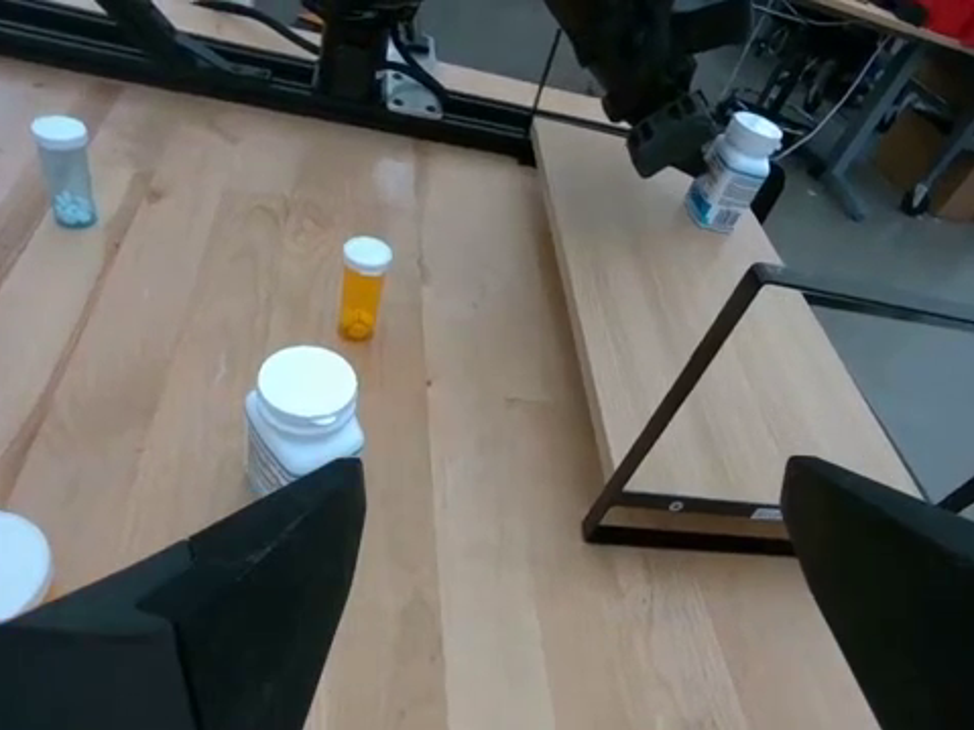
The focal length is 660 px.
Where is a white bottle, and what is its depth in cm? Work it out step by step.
Location: (299, 405)
Endpoints: (247, 420), (356, 420)
Size in the image = 356 − 247 = 109 px
True size ≈ 4.5 cm
Depth = focal length × true size ÷ size in the image = 660 × 4.5 ÷ 109 = 27.2 cm
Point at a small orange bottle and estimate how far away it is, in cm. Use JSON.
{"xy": [369, 255], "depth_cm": 36.4}
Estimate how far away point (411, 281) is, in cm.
45.6
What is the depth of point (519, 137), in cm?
61.1
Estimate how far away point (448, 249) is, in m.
0.49
